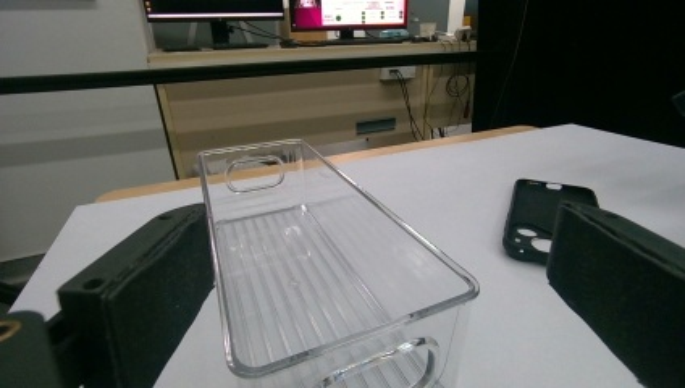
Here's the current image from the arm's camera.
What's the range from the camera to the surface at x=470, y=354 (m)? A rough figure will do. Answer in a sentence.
The range from the camera to the surface at x=470, y=354 is 0.20 m.
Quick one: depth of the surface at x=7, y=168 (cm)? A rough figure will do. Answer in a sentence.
Relative to the camera, the surface at x=7, y=168 sits at a depth of 115 cm.
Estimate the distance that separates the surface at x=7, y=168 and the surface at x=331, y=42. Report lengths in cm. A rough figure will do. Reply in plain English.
Straight-line distance, the surface at x=7, y=168 to the surface at x=331, y=42: 134 cm.
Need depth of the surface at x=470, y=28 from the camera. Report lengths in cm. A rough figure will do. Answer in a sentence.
The camera sees the surface at x=470, y=28 at a depth of 178 cm.
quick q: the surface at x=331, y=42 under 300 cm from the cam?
yep
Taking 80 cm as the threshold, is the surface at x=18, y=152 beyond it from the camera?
yep
